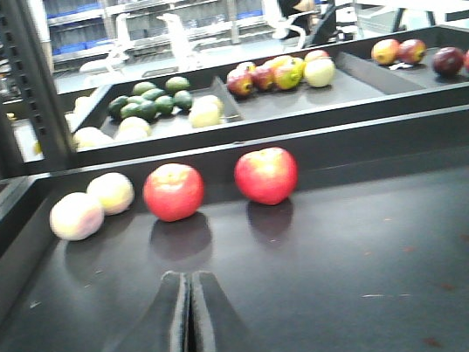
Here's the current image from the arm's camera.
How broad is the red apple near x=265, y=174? Approx. 3.9 inches.
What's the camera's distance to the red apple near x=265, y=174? Approx. 26.6 inches.
